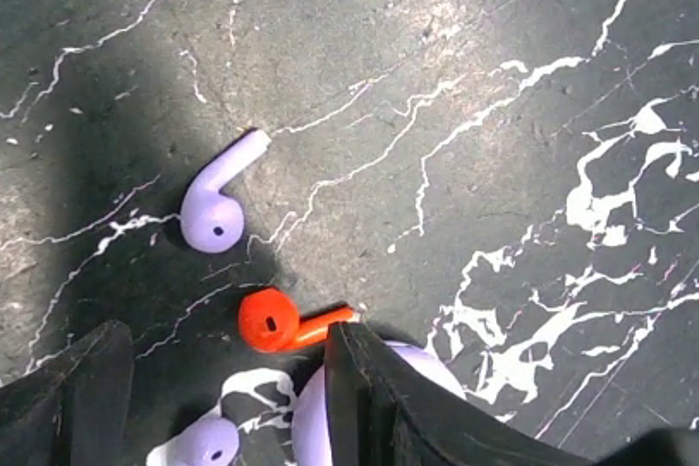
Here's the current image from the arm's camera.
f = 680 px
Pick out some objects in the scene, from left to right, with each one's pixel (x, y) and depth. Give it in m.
- purple earbud: [212, 220], 0.162 m
- orange earbud: [268, 320], 0.181 m

